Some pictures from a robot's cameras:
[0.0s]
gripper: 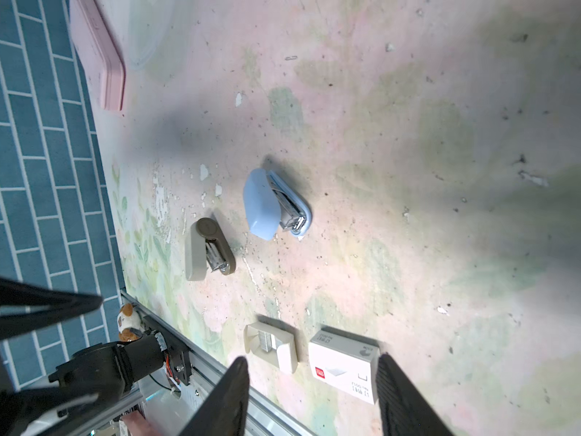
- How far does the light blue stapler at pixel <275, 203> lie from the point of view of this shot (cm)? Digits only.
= 18.0
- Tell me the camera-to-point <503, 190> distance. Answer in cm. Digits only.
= 11.2
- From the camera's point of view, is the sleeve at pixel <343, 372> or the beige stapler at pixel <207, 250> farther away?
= beige stapler
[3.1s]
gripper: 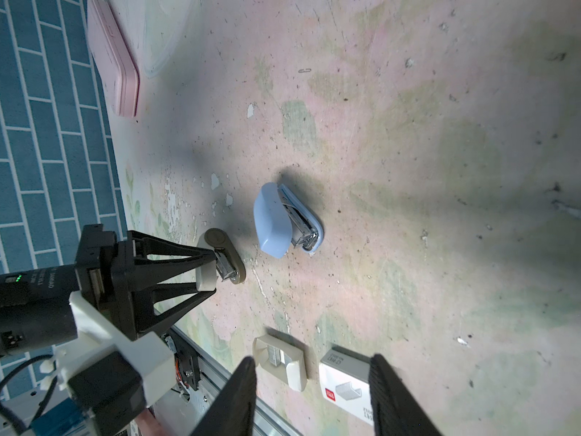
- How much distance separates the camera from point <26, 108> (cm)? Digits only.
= 59.1
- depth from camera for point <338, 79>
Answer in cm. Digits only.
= 16.6
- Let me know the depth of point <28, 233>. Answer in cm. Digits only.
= 59.2
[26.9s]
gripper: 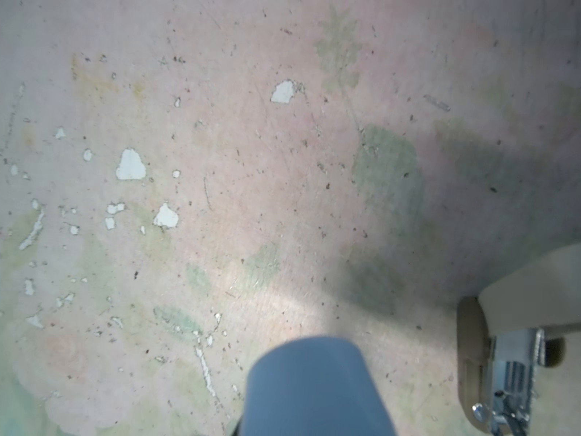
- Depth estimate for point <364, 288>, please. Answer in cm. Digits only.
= 12.4
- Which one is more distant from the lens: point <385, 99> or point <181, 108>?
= point <181, 108>
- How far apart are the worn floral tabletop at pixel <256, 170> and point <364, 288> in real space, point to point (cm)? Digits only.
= 8.1
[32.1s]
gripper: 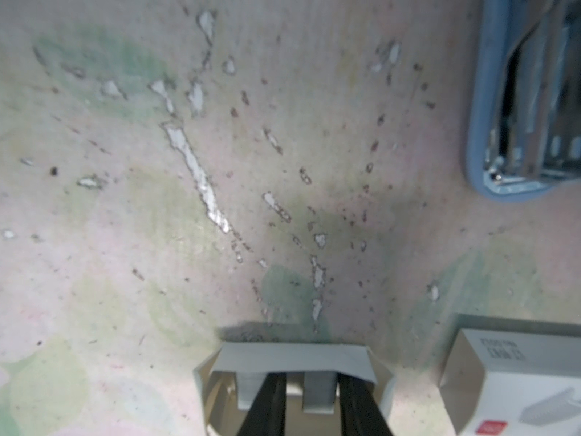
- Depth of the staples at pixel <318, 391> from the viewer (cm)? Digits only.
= 8.2
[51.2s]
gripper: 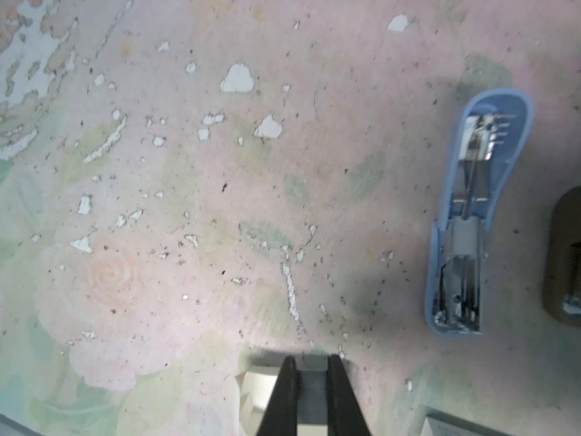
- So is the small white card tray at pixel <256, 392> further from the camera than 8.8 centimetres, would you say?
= yep
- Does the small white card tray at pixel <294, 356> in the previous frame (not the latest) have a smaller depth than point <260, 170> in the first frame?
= yep
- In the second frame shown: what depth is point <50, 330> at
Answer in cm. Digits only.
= 17.5
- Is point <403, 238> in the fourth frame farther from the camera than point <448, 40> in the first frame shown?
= nope
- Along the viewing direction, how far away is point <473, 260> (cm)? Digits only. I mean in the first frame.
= 12.4
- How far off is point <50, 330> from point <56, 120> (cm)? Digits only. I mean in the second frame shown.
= 64.8
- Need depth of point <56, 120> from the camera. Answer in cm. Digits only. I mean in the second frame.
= 62.2
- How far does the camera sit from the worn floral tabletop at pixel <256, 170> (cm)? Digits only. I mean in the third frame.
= 13.3
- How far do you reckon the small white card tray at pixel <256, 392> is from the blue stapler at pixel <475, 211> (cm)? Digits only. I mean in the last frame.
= 15.4
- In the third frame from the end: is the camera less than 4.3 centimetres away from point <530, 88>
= nope
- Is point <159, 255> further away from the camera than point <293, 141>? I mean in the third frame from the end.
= yep
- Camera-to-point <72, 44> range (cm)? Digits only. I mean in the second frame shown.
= 64.2
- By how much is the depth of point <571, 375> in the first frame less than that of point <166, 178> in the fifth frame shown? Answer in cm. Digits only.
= 6.3
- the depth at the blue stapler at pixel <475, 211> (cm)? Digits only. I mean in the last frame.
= 11.6
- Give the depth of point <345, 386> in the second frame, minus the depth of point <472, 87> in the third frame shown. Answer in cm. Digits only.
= 7.0
